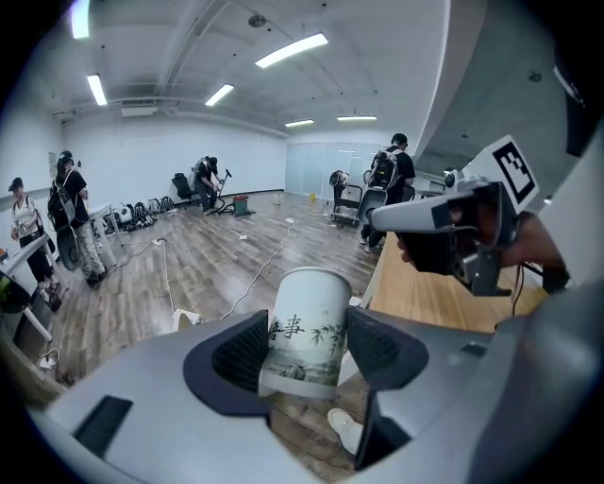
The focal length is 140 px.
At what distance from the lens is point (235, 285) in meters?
1.21

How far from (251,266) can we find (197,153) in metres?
4.58

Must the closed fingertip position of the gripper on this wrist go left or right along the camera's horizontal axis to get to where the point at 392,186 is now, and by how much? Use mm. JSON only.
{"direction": "right", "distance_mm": 979}

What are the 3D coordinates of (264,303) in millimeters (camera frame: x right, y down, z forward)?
(-320, 518, 1076)

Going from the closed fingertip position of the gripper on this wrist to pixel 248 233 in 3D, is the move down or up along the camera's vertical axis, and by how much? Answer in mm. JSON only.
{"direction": "up", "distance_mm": 170}

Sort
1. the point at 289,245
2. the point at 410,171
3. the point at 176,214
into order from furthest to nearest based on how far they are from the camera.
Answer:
1. the point at 176,214
2. the point at 289,245
3. the point at 410,171

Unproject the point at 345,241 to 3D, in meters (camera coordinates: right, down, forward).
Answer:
(0.673, 0.024, 2.256)

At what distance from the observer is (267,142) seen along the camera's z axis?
17.559 feet

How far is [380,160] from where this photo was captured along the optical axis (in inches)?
55.23

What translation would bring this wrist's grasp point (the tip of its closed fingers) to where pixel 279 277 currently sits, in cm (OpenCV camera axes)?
(-25.3, 32.1, 127.7)

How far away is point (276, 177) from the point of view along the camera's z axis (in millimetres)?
6376

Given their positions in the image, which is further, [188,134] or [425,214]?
[188,134]

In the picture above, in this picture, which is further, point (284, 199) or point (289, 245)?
point (284, 199)

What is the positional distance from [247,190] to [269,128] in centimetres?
265.7

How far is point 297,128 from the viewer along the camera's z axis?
526.7 centimetres

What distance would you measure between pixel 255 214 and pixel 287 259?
198.3cm

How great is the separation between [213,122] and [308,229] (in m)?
4.89

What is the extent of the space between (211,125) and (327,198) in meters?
5.09

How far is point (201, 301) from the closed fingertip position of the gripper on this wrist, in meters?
1.32

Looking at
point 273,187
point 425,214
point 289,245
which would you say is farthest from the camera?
point 273,187

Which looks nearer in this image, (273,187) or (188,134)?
(188,134)

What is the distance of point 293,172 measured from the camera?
6.28 m

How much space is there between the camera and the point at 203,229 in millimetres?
2258

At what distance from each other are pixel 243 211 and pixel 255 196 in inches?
96.81

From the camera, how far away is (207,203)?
9.832 ft

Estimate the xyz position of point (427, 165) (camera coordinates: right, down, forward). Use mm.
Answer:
(5531, -3321, 4762)

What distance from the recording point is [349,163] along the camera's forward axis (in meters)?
4.89
